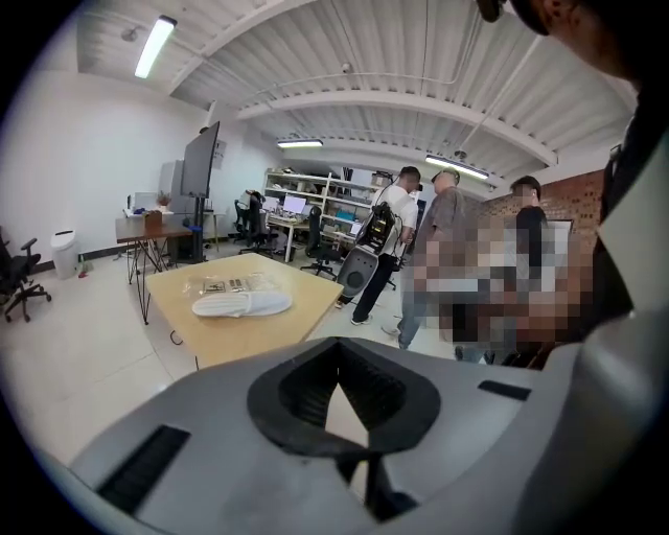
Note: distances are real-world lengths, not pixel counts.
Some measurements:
(1) Point (x=229, y=168) to point (x=410, y=159), how far? Round it. Spell it out.
Solution: Four hundred three centimetres
(2) How do point (x=236, y=211) and point (x=229, y=168) compare, which is closer to the camera?
Solution: Point (x=229, y=168)
(3) which is deeper point (x=214, y=213) or point (x=410, y=159)
Solution: Point (x=410, y=159)
(4) I wonder if point (x=341, y=130) is further away from the camera than point (x=222, y=353).
Solution: Yes
(5) i need the depth for point (x=382, y=236)
Round it. Spell it out.
Solution: One hundred thirty-four centimetres
(6) Estimate, in the real 3D scene, the distance from point (x=341, y=130) to point (x=236, y=211). Round it. Spell it out.
Solution: Two hundred ninety-seven centimetres
(7) Estimate the true distance between point (x=382, y=236) and point (x=214, y=213). Round it. Spell it out.
Solution: Three hundred twelve centimetres
